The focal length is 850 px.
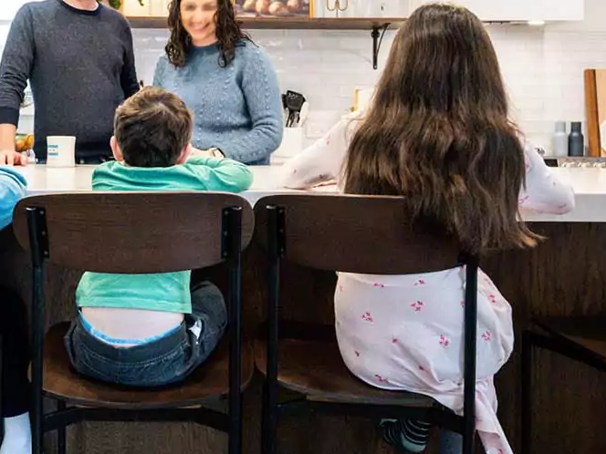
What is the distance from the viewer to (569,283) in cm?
206

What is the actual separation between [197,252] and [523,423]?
99 centimetres

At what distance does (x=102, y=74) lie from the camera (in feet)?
8.70

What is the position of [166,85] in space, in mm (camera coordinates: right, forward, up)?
(-436, 2616, 450)

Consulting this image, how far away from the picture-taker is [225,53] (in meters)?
2.58

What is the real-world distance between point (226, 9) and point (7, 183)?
132cm

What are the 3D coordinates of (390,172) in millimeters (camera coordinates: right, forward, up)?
(139, 1471, 97)

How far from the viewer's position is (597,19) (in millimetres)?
4741

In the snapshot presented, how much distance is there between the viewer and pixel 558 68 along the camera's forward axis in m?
4.75

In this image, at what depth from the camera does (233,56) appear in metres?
2.59

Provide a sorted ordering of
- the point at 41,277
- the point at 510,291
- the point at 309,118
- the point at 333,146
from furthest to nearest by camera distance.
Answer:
the point at 309,118
the point at 510,291
the point at 333,146
the point at 41,277

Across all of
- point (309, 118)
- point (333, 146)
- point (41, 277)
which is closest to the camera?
point (41, 277)

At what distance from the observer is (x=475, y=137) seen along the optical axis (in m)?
1.48

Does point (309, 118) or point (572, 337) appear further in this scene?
point (309, 118)

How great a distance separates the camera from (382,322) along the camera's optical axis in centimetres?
156

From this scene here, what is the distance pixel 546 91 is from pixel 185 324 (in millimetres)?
3687

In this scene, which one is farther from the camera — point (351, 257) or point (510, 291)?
point (510, 291)

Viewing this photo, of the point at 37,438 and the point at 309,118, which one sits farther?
the point at 309,118

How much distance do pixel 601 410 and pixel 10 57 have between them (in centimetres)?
190

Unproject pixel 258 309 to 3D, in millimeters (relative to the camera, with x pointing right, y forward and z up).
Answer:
(-108, 1916, -174)

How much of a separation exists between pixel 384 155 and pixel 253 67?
1181 mm

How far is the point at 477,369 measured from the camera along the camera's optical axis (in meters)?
1.61

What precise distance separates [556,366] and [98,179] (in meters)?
1.16
